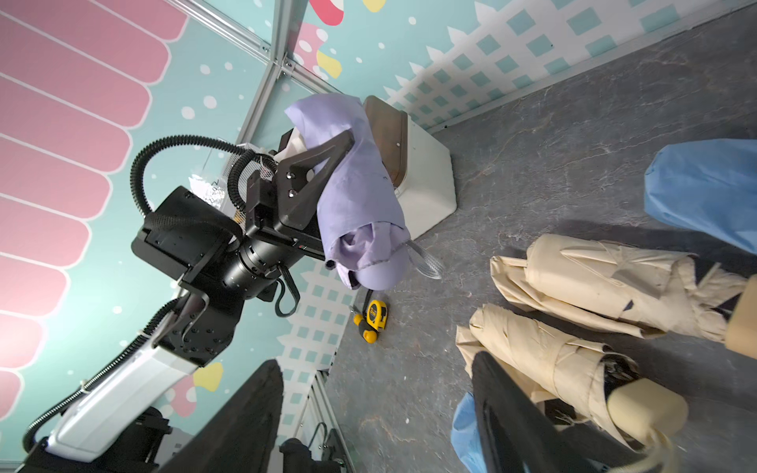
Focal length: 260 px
<question>How much should the hand move in the plane normal to the approach direction to point right at the blue fabric seen at column 679, row 198?</question>
<answer>25.4 cm to the right, 1.1 cm up</answer>
<question>the depth at the blue fabric seen at column 679, row 198?</question>
<answer>21.9 cm</answer>
